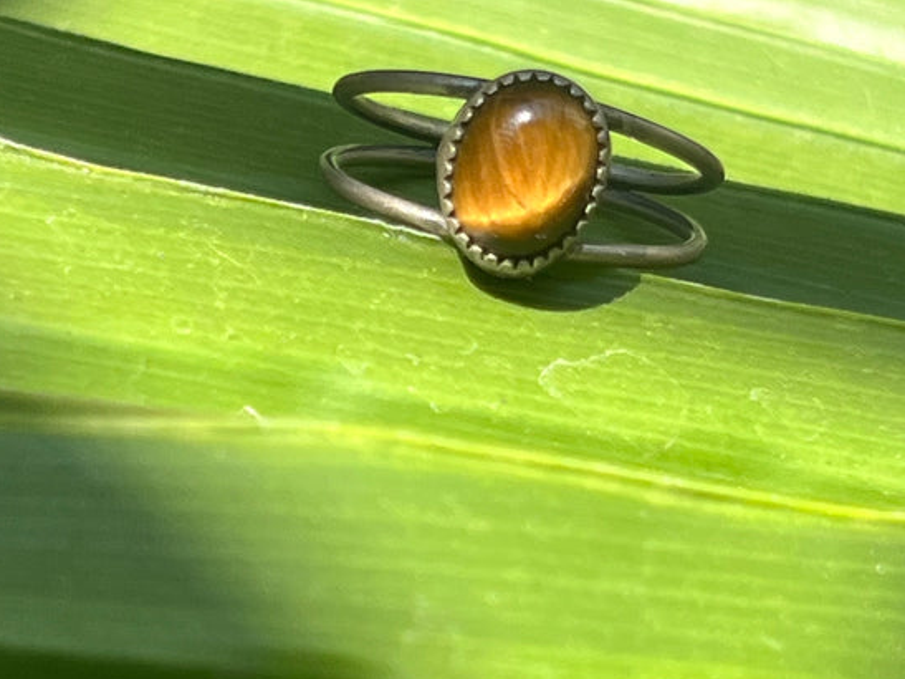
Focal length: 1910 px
Operator: What distance is the oval gemstone at column 525, row 168 from the camera at? Report lengths in inches.
Robot: 3.8 inches.
Operator: How far does the camera sit from the bezel setting? Report lengths in inches.
Robot: 3.9 inches.
Operator: Distance between the ring at column 521, row 168 and the metal band at column 472, row 85 please
Report lengths in inches.
Robot: 0.2 inches.
Operator: What's the straight distance from the bezel setting at column 452, row 161 over to point column 459, row 491? Report lengths in inches.
Robot: 0.9 inches.
Operator: What's the 3D distance the oval gemstone at column 525, row 168 to point column 462, row 227? Report lengths in inches.
Robot: 0.2 inches.
